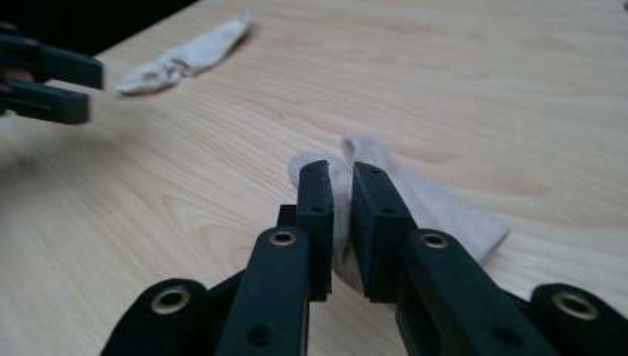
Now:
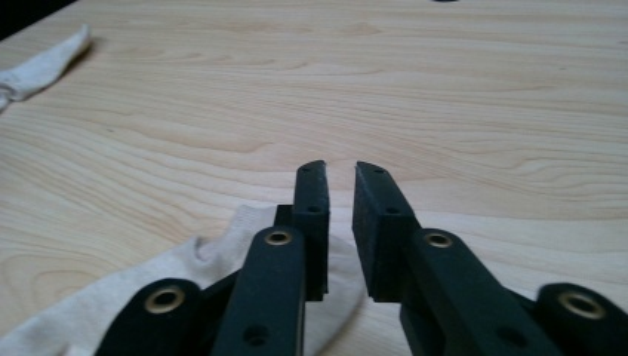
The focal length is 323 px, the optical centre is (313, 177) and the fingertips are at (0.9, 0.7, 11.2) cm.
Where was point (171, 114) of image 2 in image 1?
[342, 110]
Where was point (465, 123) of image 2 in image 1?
out of view
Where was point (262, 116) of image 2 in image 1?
[446, 126]
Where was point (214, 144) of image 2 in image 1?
[396, 148]
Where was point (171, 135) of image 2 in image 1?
[346, 131]
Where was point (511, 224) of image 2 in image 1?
out of view
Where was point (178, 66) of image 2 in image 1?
[340, 60]
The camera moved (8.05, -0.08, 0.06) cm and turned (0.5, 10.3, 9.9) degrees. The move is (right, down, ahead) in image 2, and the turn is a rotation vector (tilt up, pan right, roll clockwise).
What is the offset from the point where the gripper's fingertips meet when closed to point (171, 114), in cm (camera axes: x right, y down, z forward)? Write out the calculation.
Same point in image 1: (342, 110)
Lens distortion: small
With the camera's turn undone = (342, 110) rotated by (-0.5, -10.3, -9.9) degrees = (272, 114)
Parallax in x = 272 - 171 = 101 px
Pixels from centre = 272 - 313 = -41 px
Depth = (focal length × move right - pixels from centre × move ahead) / parallax = (323 × 8.05 - (-41) × 0.06) / 101 = (2600.15 - (-2.46)) / 101 = 2602.61 / 101 = 25.8 cm
Right of the camera = (x - centre x) × depth / focal length = (171 - 313) × 25.8 / 323 = -11.3 cm
Down from the camera = (y - centre y) × depth / focal length = (114 - 177) × 25.8 / 323 = -5.0 cm
Offset = (right, down, depth) - fingertips = (-11.3, -5.0, 25.8) - (0.9, 0.7, 11.2) = (-12.2, -5.7, 14.6) cm
Between the fingers? no
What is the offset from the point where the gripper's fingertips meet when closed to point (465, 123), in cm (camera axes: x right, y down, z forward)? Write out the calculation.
Same point in image 1: out of view, so can't triangulate
Estimated depth ≈ 19.8 cm
Right of the camera = (x - centre x) × depth / focal length = (465 - 313) × 19.8 / 323 = 9.3 cm
Down from the camera = (y - centre y) × depth / focal length = (123 - 177) × 19.8 / 323 = -3.3 cm
Offset = (right, down, depth) - fingertips = (9.3, -3.3, 19.8) - (0.9, 0.7, 11.2) = (8.4, -4.0, 8.6) cm
Between the fingers? no
